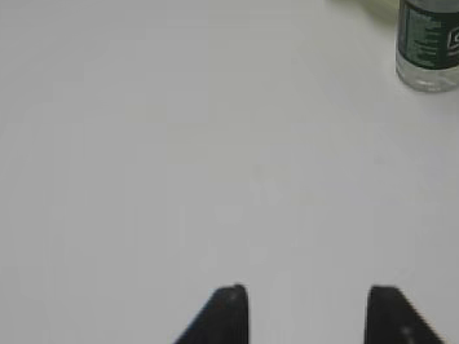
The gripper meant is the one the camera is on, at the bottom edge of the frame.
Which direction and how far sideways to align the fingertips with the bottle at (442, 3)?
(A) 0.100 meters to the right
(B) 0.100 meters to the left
(A)
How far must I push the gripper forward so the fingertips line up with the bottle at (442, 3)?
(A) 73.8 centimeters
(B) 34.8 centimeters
(B)
